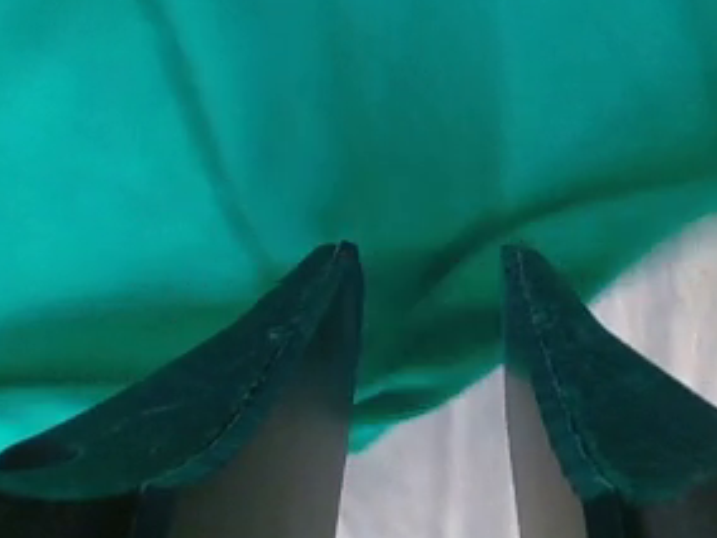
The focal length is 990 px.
> Pixel 198,299 further away than pixel 319,66? True or false?
True
> How far away does pixel 200,251 sit from the point where this was shot? Measure in inches. Leave out the unit.
6.2
> Which is further into the scene, pixel 99,375 or pixel 402,31?
pixel 99,375
> Tell me how far it is between pixel 200,251 and pixel 402,31. Measure in inches. Leave out the unit.
1.9
> Estimate how far pixel 248,468 lies from pixel 99,375 in the physical scene. Measure in inches. Leave out the unit.
3.9
> Roughly how much farther back than pixel 248,468 is pixel 665,64? Measure in inches. Leave out the unit.
2.2
